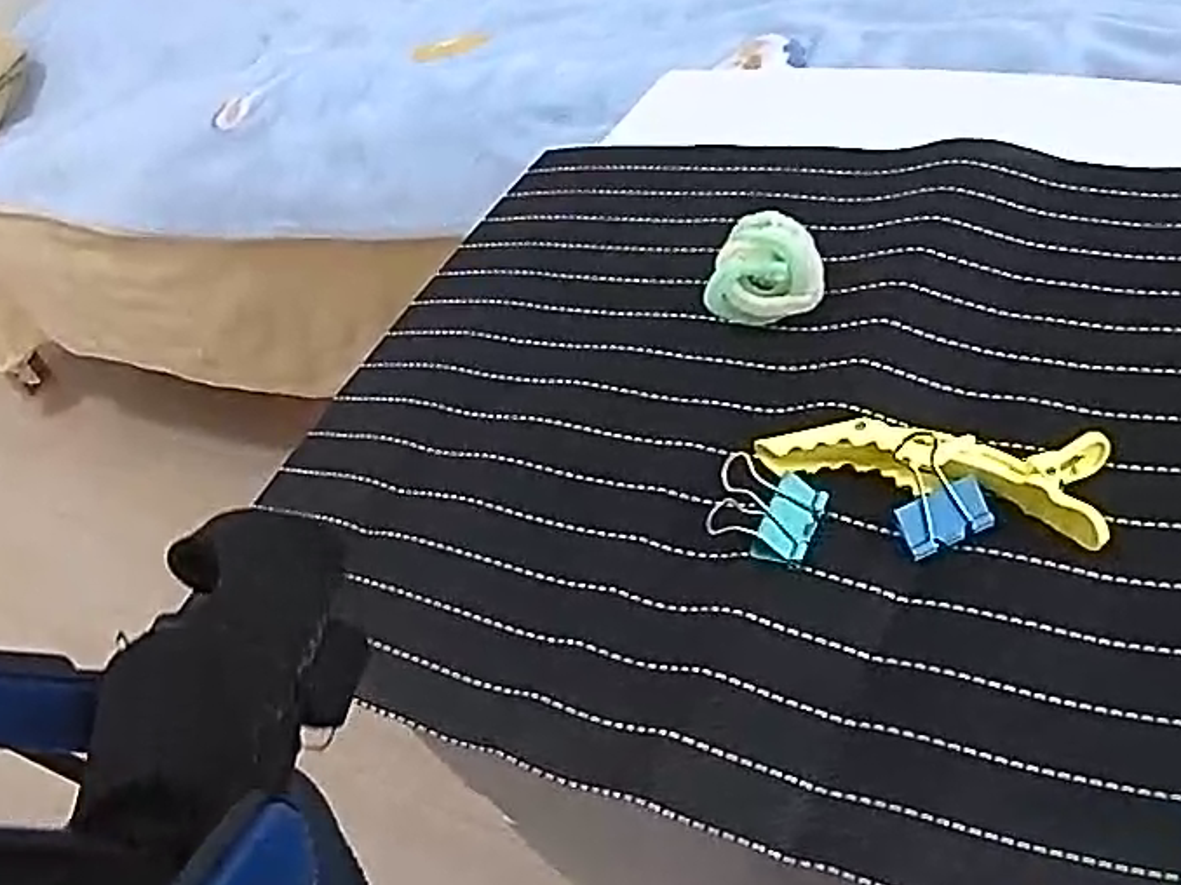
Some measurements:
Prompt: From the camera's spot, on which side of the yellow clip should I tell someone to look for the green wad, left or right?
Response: left

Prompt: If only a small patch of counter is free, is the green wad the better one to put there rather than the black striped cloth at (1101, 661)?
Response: yes

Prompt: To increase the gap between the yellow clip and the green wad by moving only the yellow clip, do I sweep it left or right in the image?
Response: right

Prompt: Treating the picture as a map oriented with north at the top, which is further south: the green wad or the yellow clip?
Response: the yellow clip

